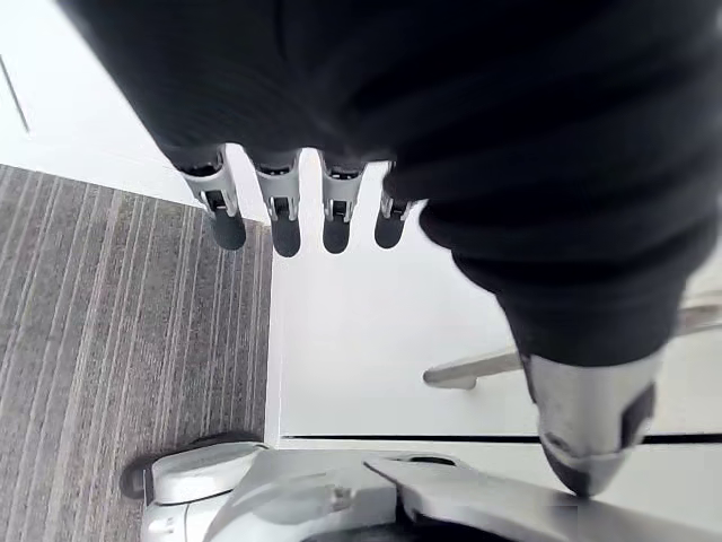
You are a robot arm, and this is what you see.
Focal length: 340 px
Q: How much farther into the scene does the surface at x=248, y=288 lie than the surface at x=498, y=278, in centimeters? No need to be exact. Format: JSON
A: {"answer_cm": 59}
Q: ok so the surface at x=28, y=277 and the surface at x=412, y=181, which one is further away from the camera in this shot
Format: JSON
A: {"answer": "surface at x=28, y=277"}
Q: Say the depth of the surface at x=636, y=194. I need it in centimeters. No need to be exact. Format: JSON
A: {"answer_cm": 5}
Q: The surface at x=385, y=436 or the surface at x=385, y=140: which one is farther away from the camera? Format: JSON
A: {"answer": "surface at x=385, y=436"}
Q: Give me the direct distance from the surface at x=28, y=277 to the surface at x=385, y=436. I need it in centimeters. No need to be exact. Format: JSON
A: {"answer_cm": 58}
